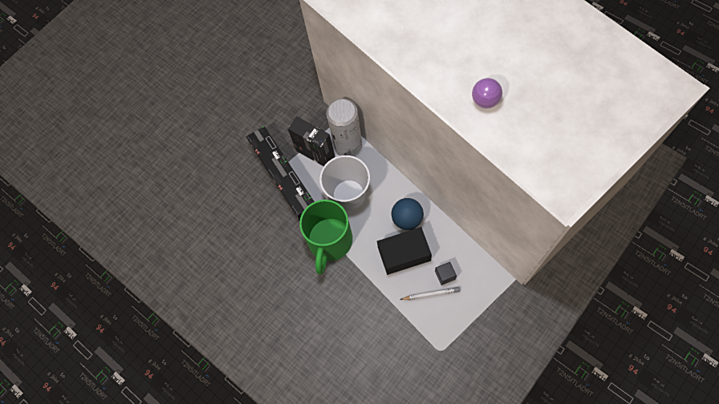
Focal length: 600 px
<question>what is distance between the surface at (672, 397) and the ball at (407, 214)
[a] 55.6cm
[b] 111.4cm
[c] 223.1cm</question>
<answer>[b] 111.4cm</answer>
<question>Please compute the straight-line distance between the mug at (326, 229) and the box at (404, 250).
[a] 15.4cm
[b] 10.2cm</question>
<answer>[a] 15.4cm</answer>
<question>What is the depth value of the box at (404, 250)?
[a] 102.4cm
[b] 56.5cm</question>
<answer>[a] 102.4cm</answer>
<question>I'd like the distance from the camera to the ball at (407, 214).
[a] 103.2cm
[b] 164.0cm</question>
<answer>[a] 103.2cm</answer>
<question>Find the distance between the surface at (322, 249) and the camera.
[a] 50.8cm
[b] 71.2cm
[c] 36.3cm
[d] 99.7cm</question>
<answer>[d] 99.7cm</answer>
